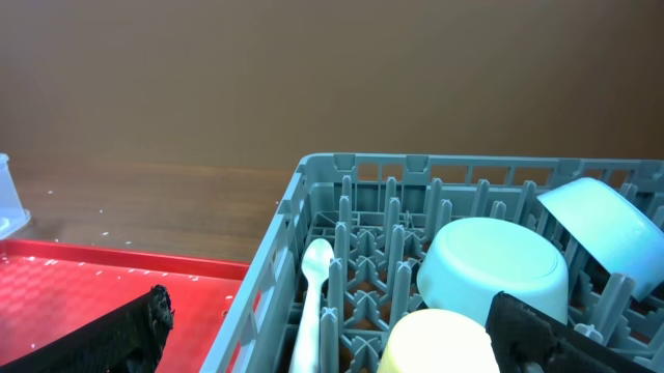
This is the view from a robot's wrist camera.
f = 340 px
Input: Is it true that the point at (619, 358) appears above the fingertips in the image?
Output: No.
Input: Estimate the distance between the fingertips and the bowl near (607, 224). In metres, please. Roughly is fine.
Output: 0.29 m.
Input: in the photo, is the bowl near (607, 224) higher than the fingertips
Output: Yes.
